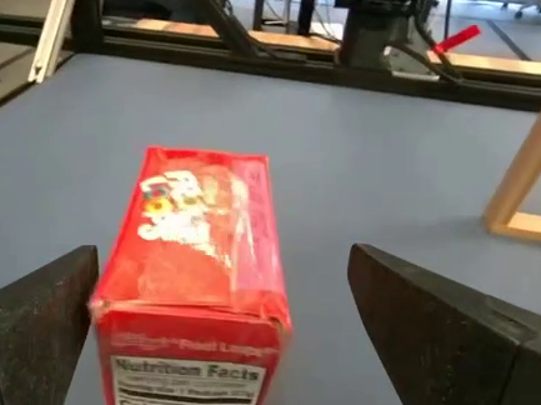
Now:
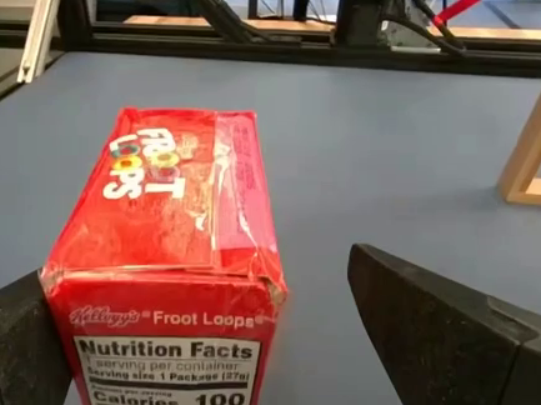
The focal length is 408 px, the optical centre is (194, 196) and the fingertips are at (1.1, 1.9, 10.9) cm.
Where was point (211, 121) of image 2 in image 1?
[229, 167]
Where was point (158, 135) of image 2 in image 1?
[184, 179]
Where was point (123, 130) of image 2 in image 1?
[151, 169]
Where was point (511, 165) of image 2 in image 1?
[497, 197]
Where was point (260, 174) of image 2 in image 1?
[271, 221]
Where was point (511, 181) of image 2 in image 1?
[496, 213]
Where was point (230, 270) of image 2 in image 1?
[246, 310]
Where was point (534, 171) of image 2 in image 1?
[517, 205]
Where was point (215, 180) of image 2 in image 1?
[234, 227]
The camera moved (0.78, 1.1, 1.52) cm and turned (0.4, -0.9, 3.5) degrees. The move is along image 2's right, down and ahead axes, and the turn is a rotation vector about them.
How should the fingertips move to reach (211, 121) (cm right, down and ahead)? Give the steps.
Match in image 1: (229, 167)
Lens distortion: small
With the camera's turn undone = (229, 167) rotated by (-0.4, 0.9, -3.5) degrees = (234, 168)
Parallax in y = 168 - 121 = 47 px
Pixels from centre = 168 - 196 = -28 px
Depth = (focal length * move down - pixels from centre * move ahead) / parallax = (408 * 1.1 - (-28) * 1.52) / 47 = (448.8 - (-42.56)) / 47 = 491.36 / 47 = 10.5 cm
Right of the camera = (x - centre x) * depth / focal length = (211 - 194) * 10.5 / 408 = 0.4 cm
Down from the camera = (y - centre y) * depth / focal length = (121 - 196) * 10.5 / 408 = -1.9 cm
Offset = (right, down, depth) - fingertips = (0.4, -1.9, 10.5) - (1.1, 1.9, 10.9) = (-0.7, -3.8, -0.4) cm
Between the fingers? no
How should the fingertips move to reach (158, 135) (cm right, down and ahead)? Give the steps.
Match in image 1: (184, 179)
Lens distortion: small
With the camera's turn undone = (184, 179) rotated by (-0.4, 0.9, -3.5) degrees = (189, 182)
Parallax in y = 182 - 135 = 47 px
Pixels from centre = 182 - 196 = -14 px
Depth = (focal length * move down - pixels from centre * move ahead) / parallax = (408 * 1.1 - (-14) * 1.52) / 47 = (448.8 - (-21.28)) / 47 = 470.08 / 47 = 10.0 cm
Right of the camera = (x - centre x) * depth / focal length = (158 - 194) * 10.0 / 408 = -0.9 cm
Down from the camera = (y - centre y) * depth / focal length = (135 - 196) * 10.0 / 408 = -1.5 cm
Offset = (right, down, depth) - fingertips = (-0.9, -1.5, 10.0) - (1.1, 1.9, 10.9) = (-2.0, -3.4, -0.9) cm
Between the fingers? no
